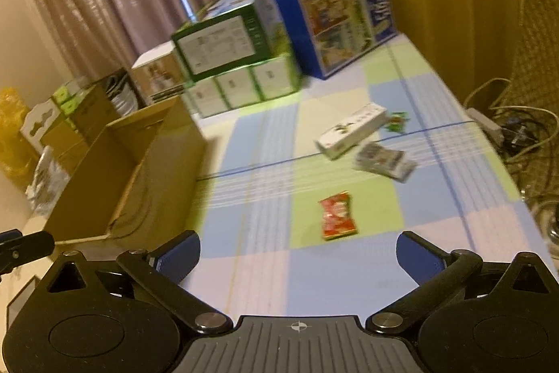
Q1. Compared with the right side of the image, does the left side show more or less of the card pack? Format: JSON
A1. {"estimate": "less"}

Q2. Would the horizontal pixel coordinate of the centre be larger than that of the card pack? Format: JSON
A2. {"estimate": "no"}

